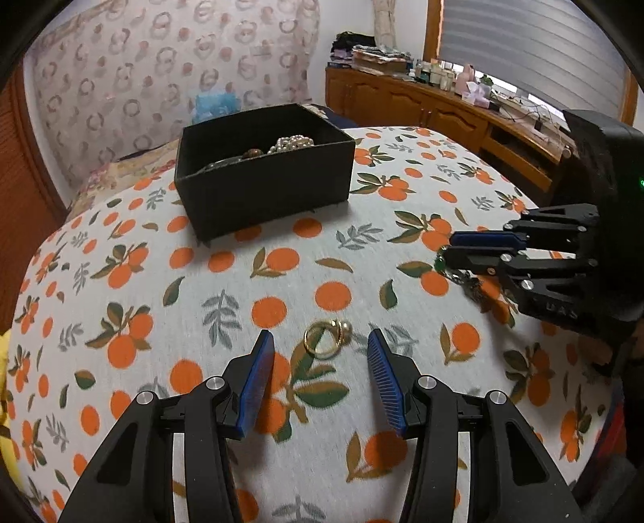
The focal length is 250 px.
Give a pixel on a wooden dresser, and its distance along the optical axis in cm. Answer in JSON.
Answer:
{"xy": [442, 117], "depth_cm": 104.9}

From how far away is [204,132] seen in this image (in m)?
0.203

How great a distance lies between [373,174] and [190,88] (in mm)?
1953

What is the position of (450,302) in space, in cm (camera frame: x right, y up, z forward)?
(8.5, -1.9, 14.7)

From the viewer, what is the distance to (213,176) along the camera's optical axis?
0.442 feet

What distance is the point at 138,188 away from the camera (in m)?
0.219

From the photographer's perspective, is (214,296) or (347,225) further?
(347,225)

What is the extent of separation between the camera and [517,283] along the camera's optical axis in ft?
0.352

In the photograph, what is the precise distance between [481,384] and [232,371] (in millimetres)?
134

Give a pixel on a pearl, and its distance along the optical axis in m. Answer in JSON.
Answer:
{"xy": [327, 342], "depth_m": 0.130}

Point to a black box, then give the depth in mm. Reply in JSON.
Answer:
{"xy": [265, 169], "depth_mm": 149}

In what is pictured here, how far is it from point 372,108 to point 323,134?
1.706 metres

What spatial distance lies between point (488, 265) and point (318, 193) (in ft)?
0.438

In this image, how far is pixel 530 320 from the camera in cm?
13.8

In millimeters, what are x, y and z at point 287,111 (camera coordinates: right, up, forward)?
(-38, 177, 226)

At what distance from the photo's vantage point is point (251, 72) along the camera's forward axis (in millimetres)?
1397

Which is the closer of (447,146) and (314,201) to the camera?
(314,201)

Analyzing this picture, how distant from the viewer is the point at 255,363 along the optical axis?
0.299 ft

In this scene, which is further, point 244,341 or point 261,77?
point 261,77

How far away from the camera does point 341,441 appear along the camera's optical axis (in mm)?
99
